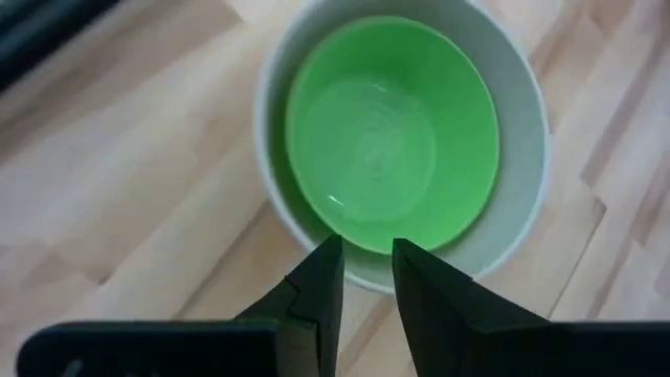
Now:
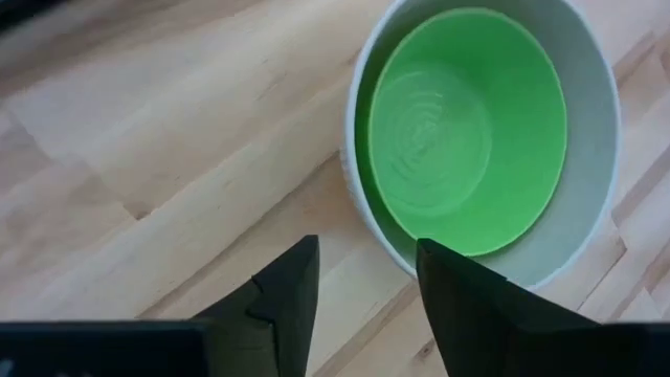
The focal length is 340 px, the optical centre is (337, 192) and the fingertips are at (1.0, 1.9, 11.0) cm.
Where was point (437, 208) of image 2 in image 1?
[395, 213]
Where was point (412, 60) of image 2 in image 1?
[329, 79]
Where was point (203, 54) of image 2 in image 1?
[133, 118]
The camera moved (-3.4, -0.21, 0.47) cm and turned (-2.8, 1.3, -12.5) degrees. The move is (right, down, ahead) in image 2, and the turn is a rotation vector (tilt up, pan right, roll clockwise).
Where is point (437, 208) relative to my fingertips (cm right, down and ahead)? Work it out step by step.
Same point in image 1: (395, 213)
Lens distortion: small
Corrected for the turn = (395, 213) rotated by (2.8, -1.3, 12.5) degrees = (383, 208)
Parallax in x = 383 - 437 = -54 px
Pixels from centre = 383 - 337 = 46 px
Depth = (focal length * move right - pixels from centre * move ahead) / parallax = (340 * (-3.4) - 46 * 0.47) / (-54) = (-1156 - 21.62) / (-54) = -1177.62 / (-54) = 21.8 cm
Right of the camera = (x - centre x) * depth / focal length = (437 - 337) * 21.8 / 340 = 6.4 cm
Down from the camera = (y - centre y) * depth / focal length = (208 - 192) * 21.8 / 340 = 1.0 cm
From the fingertips = (right, down, depth) - fingertips = (6.4, 1.0, 21.8) - (1.0, 1.9, 11.0) = (5.4, -0.9, 10.8) cm
If I closed now, would that point be between the fingertips? no
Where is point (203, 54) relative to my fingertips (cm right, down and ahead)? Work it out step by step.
Same point in image 1: (133, 118)
Lens distortion: small
Corrected for the turn = (133, 118) rotated by (2.8, -1.3, 12.5) degrees = (143, 55)
Parallax in x = 143 - 203 = -60 px
Pixels from centre = 143 - 337 = -194 px
Depth = (focal length * move right - pixels from centre * move ahead) / parallax = (340 * (-3.4) - (-194) * 0.47) / (-60) = (-1156 - (-91.18)) / (-60) = -1064.82 / (-60) = 17.7 cm
Right of the camera = (x - centre x) * depth / focal length = (203 - 337) * 17.7 / 340 = -7.0 cm
Down from the camera = (y - centre y) * depth / focal length = (54 - 192) * 17.7 / 340 = -7.2 cm
From the fingertips = (right, down, depth) - fingertips = (-7.0, -7.2, 17.7) - (1.0, 1.9, 11.0) = (-8.0, -9.1, 6.7) cm
If I closed now, would that point be between the fingertips? no
